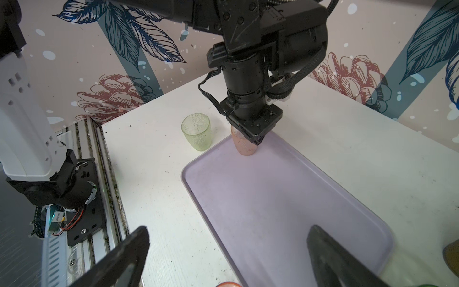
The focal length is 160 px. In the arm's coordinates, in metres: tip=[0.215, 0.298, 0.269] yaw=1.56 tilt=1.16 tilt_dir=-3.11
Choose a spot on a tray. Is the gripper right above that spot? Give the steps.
Tray: pixel (262, 196)
Where the gripper would land: (241, 267)
Gap right in the picture ≈ 0.054 m
Gap up in the picture ≈ 0.119 m
Picture right, in the arm's axes = (cos(yaw), sin(yaw)) = (cos(1.56), sin(1.56)) = (0.011, 1.000)
Picture up, in the arm's axes = (-sin(yaw), cos(yaw)) = (-1.000, 0.011)
Move = gap right × picture right + gap up × picture up = 0.054 × (0.011, 1.000) + 0.119 × (-1.000, 0.011) = (-0.118, 0.055) m
Target = tip + move = (0.215, 0.298) + (-0.118, 0.055) = (0.097, 0.353) m
Length of the move = √((-0.118)² + 0.055²) = 0.130 m
Lined up (within 0.02 m)? 0.130 ≥ 0.02, so no
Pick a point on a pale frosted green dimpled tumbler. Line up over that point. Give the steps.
Pale frosted green dimpled tumbler: pixel (196, 123)
Where the gripper would land: (241, 267)
Gap right in the picture ≈ -0.102 m
Gap up in the picture ≈ 0.298 m
Picture right, in the arm's axes = (cos(yaw), sin(yaw)) = (cos(1.56), sin(1.56)) = (0.011, 1.000)
Picture up, in the arm's axes = (-sin(yaw), cos(yaw)) = (-1.000, 0.011)
Move = gap right × picture right + gap up × picture up = -0.102 × (0.011, 1.000) + 0.298 × (-1.000, 0.011) = (-0.299, -0.099) m
Target = tip + move = (0.215, 0.298) + (-0.299, -0.099) = (-0.084, 0.199) m
Length of the move = √((-0.299)² + (-0.099)²) = 0.315 m
Lined up before the move (within 0.02 m)? 0.315 ≥ 0.02, so no
